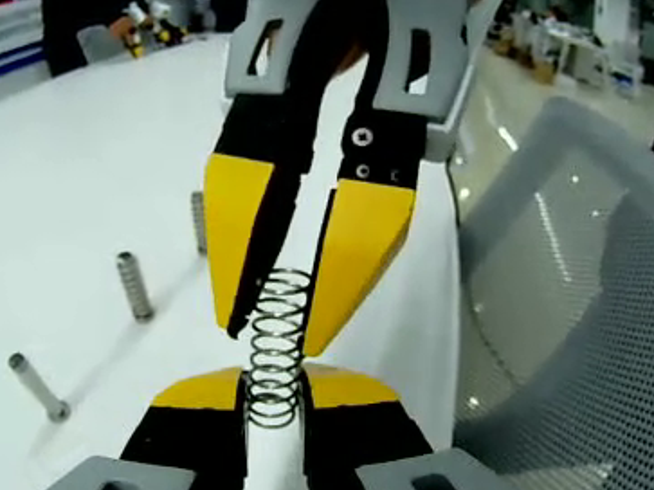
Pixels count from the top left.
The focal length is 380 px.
Any idea how far the point at x=229, y=278 is from the point at x=541, y=404, in centimeters? A rough figure will do. Answer: 23
Any idea how far the point at x=74, y=242 is from the point at x=90, y=325, in centimeters? A rough figure will do. Answer: 12
Any idea how far the point at x=249, y=170 is from the point at x=242, y=339, in centimeters? A rough figure will do. Answer: 18
So which is further, the point at x=249, y=170 or the point at x=242, y=339? Answer: point at x=242, y=339
Depth-wise, the point at x=541, y=404 or the point at x=90, y=325: which comes first? Answer: point at x=541, y=404
closer one? the point at x=22, y=307 / the point at x=74, y=242 Answer: point at x=22, y=307
